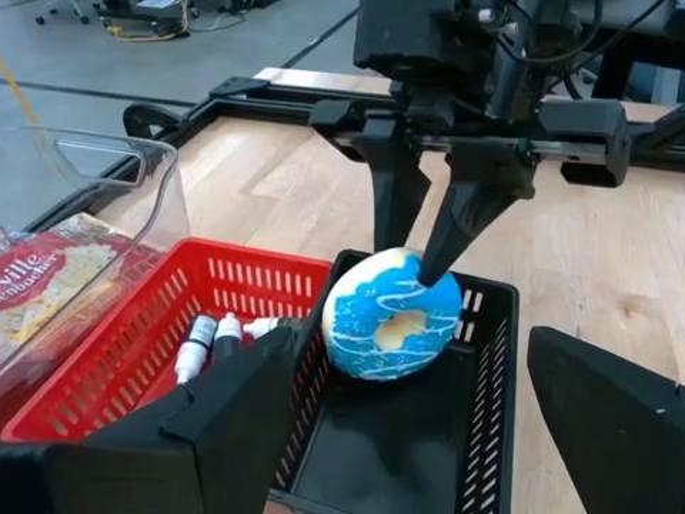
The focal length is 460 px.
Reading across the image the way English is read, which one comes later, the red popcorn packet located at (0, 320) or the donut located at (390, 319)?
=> the donut
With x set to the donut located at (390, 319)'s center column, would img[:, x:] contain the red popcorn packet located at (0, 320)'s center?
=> no
